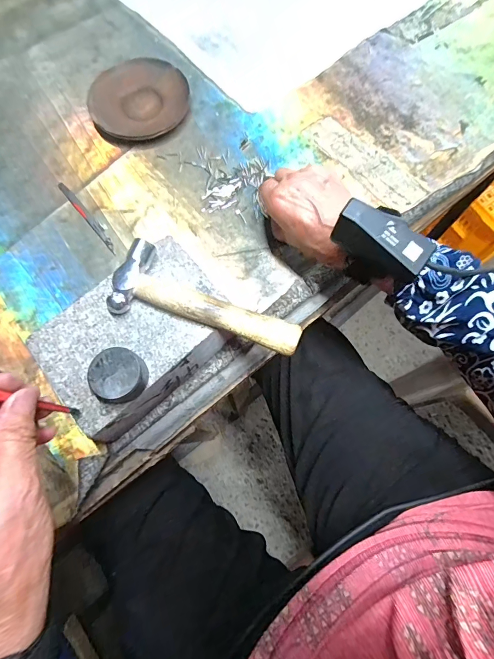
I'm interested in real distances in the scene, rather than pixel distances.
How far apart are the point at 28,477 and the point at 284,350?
17.3 cm

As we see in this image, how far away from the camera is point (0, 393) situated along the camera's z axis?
0.198 metres

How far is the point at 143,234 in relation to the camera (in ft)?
1.229

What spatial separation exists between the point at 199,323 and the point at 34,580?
0.178 m

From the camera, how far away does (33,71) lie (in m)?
0.446

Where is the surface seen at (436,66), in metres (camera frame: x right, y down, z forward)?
(0.237, -0.328, 0.447)

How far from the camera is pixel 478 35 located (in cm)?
46.4

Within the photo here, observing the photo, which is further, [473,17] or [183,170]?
[473,17]

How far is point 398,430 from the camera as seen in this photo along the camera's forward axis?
36.6cm

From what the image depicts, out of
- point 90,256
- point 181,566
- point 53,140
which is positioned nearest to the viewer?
point 181,566

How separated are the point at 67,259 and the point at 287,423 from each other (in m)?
0.303

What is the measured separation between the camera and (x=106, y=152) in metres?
0.404

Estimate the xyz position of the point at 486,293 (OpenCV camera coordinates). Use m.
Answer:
(0.177, -0.027, 0.264)

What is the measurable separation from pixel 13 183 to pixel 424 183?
0.457 meters

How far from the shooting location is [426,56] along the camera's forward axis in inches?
17.78

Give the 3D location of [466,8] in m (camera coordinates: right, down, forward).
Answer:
(0.293, -0.428, 0.478)

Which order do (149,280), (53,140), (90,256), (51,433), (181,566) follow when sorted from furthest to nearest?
(53,140) → (90,256) → (181,566) → (149,280) → (51,433)

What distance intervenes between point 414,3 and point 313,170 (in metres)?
0.383

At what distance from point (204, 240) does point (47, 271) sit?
0.533 feet

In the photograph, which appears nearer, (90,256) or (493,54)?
(90,256)

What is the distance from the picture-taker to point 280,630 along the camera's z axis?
27.3 centimetres

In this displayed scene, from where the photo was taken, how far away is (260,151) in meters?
0.408

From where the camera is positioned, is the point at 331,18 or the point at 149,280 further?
the point at 331,18
